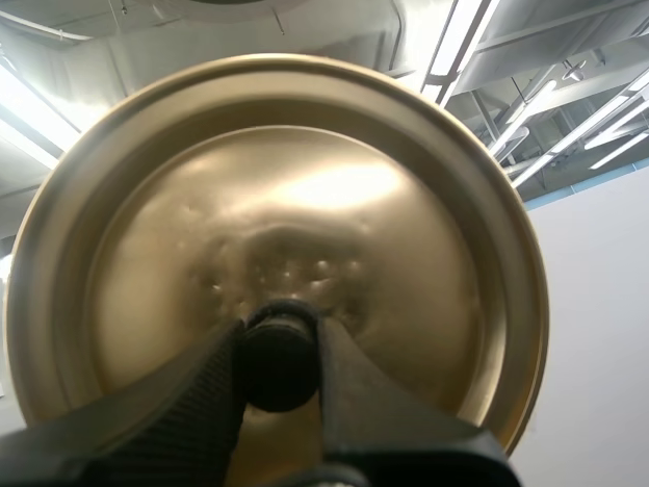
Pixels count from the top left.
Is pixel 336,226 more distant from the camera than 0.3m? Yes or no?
no
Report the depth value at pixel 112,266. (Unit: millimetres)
roughly 143mm
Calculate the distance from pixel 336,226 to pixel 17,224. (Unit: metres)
roughly 3.007m
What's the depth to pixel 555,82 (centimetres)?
roughly 317.4cm
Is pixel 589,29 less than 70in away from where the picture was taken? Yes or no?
no
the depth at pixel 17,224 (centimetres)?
roughly 247.9cm
